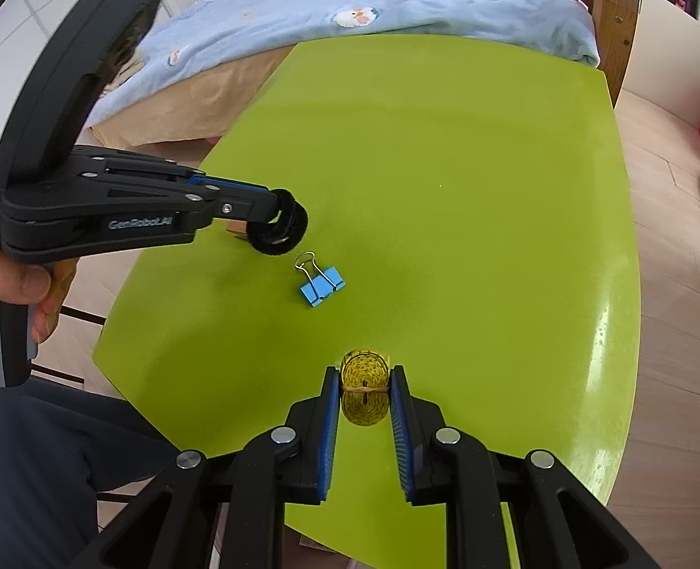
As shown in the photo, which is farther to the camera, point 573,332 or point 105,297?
point 105,297

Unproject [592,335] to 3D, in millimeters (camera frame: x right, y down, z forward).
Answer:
(149, 29, 147)

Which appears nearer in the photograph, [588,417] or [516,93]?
[588,417]

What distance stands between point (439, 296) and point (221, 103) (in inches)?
31.14

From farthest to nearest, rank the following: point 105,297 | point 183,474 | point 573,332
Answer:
point 105,297 → point 573,332 → point 183,474

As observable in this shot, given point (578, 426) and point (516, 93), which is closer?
point (578, 426)

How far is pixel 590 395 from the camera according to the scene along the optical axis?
0.439 ft

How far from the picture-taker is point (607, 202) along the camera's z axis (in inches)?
7.13

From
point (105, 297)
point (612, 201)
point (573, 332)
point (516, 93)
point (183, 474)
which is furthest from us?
point (105, 297)

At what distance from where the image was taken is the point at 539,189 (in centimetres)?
19.7

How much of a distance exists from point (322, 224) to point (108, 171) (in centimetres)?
15.2

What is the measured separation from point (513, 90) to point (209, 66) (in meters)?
0.668

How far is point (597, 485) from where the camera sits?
0.109 metres

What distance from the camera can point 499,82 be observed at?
10.42 inches

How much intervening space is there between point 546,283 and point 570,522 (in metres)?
0.158

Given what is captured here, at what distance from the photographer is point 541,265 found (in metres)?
0.174

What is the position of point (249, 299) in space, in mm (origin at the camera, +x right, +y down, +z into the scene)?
(-71, 10, 212)

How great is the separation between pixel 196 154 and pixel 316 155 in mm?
1064

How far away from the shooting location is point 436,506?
12.9cm

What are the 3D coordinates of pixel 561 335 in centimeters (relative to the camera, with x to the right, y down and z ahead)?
(12.5, 2.9, 15.3)

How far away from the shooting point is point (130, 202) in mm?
91

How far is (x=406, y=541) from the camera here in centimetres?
12.3

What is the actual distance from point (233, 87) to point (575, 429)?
0.843 metres
